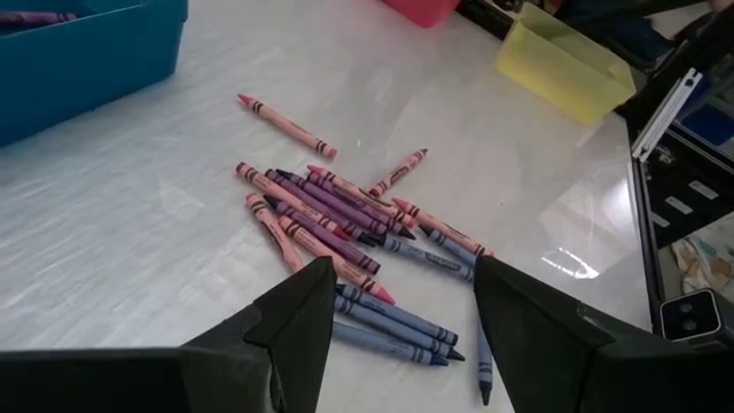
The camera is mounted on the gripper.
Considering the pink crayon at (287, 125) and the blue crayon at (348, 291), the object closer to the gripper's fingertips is the blue crayon.
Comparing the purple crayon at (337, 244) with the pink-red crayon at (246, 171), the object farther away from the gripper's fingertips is the pink-red crayon.
